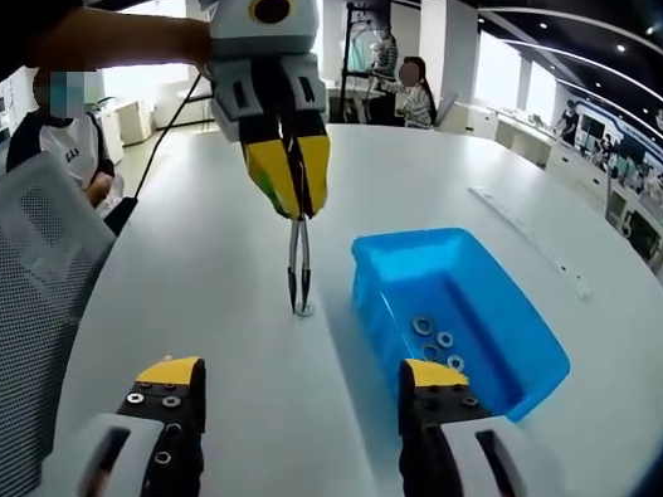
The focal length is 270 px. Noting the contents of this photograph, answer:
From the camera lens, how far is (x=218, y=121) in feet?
0.467

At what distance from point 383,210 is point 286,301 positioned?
0.642 feet

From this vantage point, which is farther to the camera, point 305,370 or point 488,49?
point 488,49

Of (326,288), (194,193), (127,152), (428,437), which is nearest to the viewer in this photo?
(428,437)

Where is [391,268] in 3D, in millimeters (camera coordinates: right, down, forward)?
(53, 18, 229)

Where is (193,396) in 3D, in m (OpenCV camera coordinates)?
(-0.068, 0.076, 0.106)

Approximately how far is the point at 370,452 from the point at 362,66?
205.2 cm

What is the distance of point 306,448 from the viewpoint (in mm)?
126

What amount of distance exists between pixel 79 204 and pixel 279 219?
0.852 feet

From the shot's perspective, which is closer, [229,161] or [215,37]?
[215,37]

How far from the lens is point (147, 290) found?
8.10 inches

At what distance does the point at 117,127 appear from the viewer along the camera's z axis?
7.750 feet

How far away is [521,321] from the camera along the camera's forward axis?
16.6cm

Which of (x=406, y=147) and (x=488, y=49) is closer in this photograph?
(x=406, y=147)

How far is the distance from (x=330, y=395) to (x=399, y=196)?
309 mm

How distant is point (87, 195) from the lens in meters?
0.526

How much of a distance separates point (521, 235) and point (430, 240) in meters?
0.240

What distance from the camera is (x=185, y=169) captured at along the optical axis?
432 mm

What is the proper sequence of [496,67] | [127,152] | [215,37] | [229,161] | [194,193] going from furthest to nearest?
[496,67] > [127,152] > [229,161] > [194,193] > [215,37]

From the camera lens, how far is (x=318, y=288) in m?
0.234

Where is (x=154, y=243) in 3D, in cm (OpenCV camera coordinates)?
(-20.4, -0.5, 25.8)

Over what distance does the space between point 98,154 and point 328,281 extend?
877 mm

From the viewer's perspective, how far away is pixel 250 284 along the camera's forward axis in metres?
0.229
